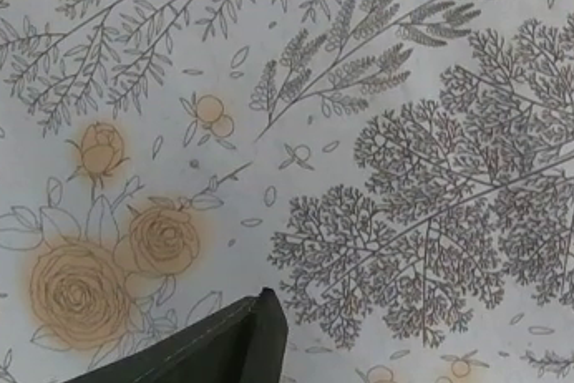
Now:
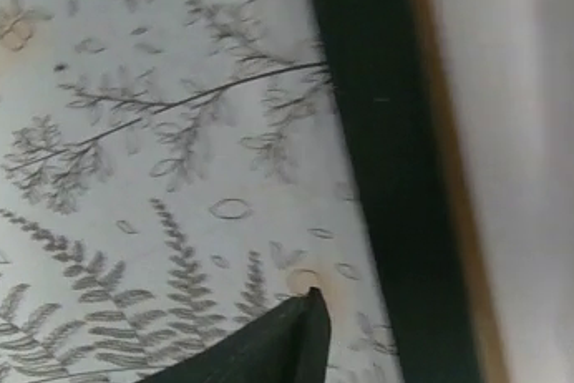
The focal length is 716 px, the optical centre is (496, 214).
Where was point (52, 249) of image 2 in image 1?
out of view
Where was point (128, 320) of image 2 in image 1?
out of view
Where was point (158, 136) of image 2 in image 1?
out of view
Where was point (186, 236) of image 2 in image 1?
out of view
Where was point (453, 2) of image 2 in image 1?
out of view
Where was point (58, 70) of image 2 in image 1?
out of view
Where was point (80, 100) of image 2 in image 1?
out of view
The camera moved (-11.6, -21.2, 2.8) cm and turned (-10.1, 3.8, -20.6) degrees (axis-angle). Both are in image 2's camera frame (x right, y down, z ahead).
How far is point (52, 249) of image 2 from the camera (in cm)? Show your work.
In image 1: out of view, so can't triangulate
Estimated depth ≈ 18.9 cm
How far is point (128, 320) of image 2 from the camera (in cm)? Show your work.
In image 1: out of view, so can't triangulate
Estimated depth ≈ 19.4 cm
